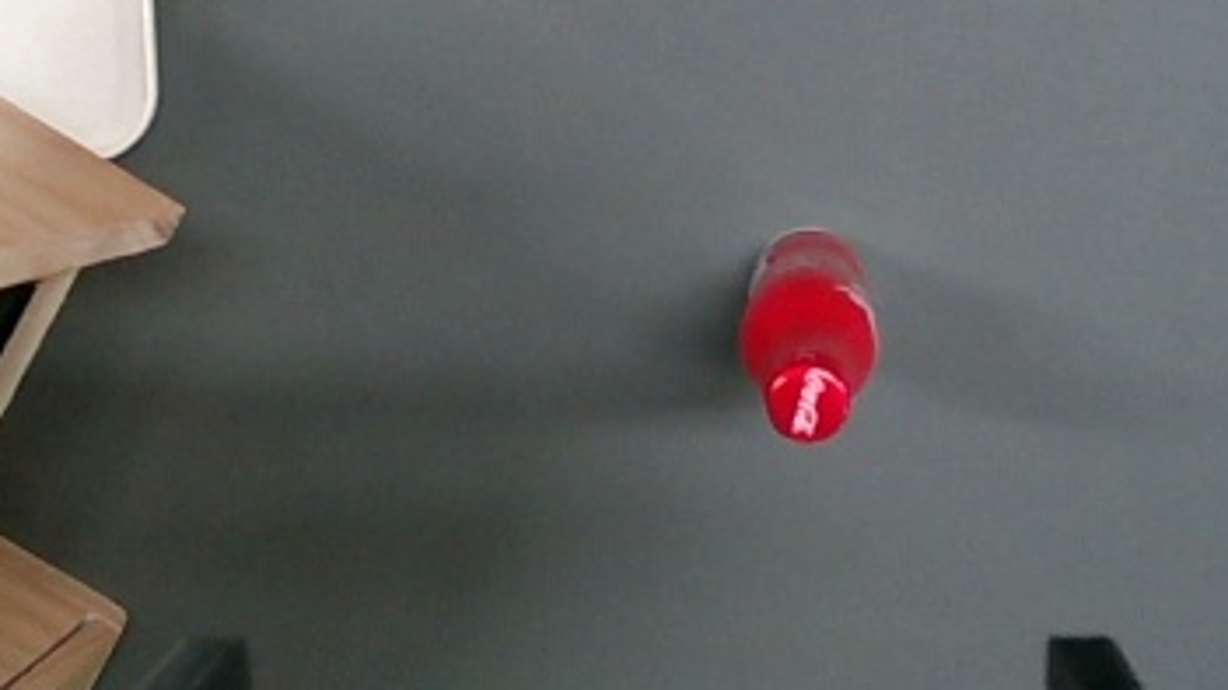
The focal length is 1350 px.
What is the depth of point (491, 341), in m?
0.632
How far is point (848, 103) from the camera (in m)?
0.606
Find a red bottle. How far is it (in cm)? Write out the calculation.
Position in the image: (809, 323)
Edge pixels: (739, 336), (876, 336)
Size in the image = 876 - 739 = 137 px
Physical size ~ 5.0 cm
Distance = focal length * physical size / size in the image = 1350 * 5.0 / 137 = 49.3 cm
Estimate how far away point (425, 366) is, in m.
0.635
